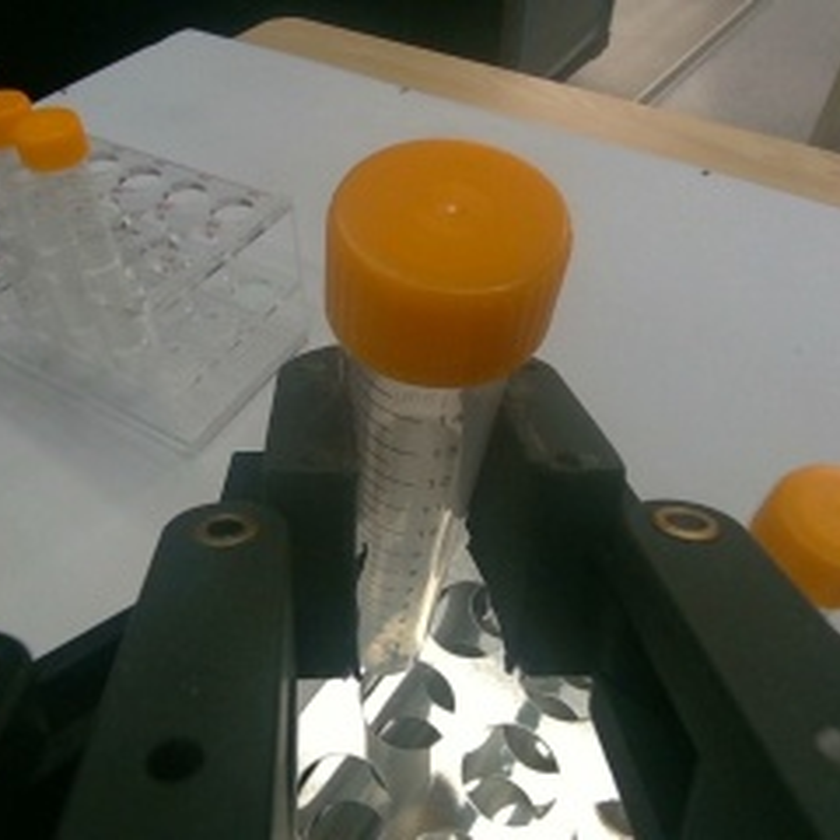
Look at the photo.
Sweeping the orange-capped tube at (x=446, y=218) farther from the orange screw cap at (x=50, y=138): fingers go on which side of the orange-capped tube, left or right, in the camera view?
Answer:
left
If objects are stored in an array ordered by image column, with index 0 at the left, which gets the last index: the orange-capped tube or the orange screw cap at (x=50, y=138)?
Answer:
the orange-capped tube
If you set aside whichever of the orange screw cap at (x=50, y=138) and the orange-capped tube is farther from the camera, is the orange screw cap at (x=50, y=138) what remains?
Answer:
no
